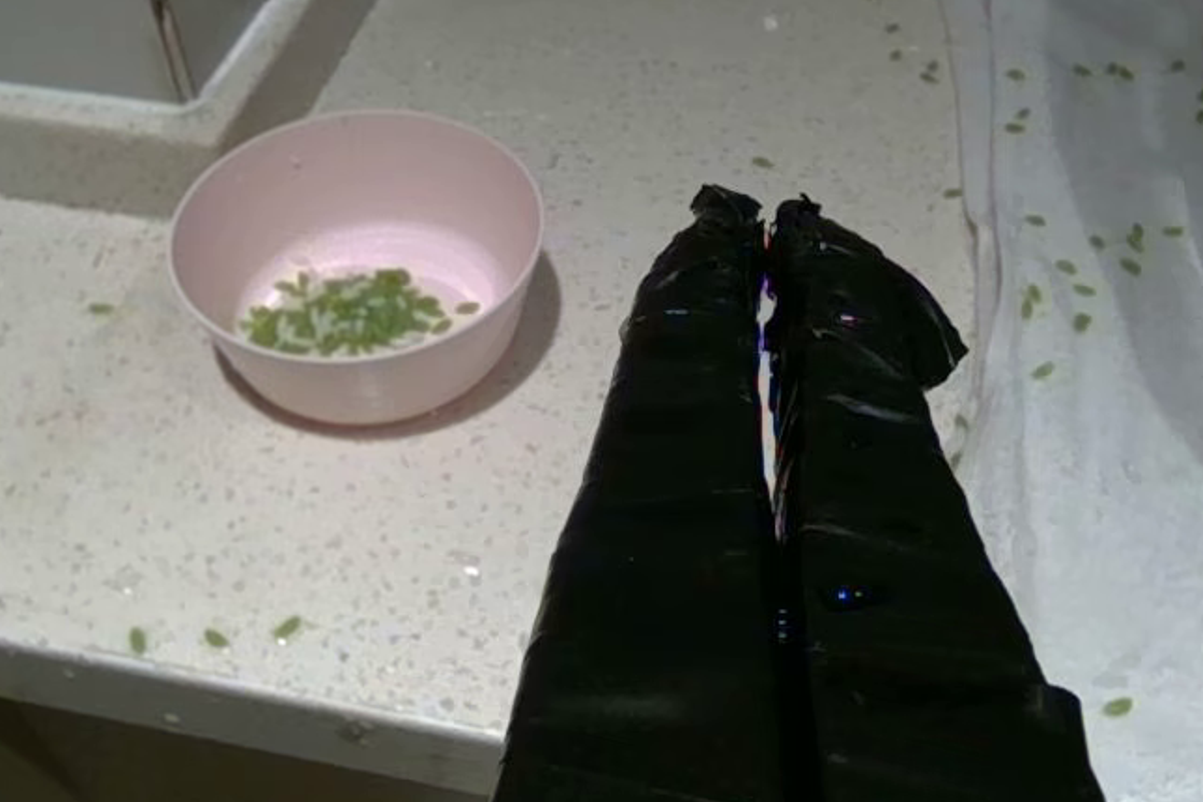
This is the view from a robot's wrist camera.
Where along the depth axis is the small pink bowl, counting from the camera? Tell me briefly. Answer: Close to 44.2 centimeters.
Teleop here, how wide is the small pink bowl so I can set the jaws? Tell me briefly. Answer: About 11.8 centimeters.
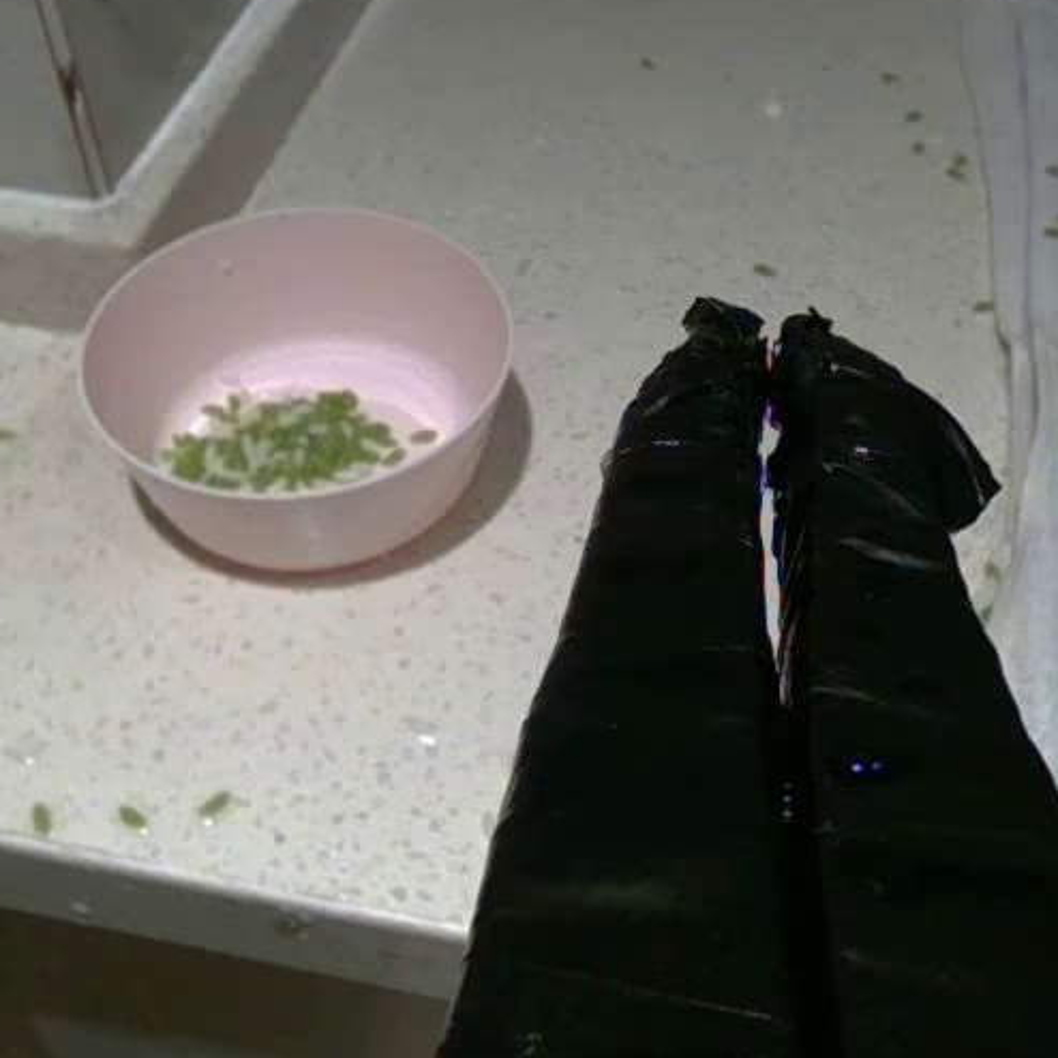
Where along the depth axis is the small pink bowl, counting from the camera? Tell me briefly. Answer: Close to 44.0 centimeters.
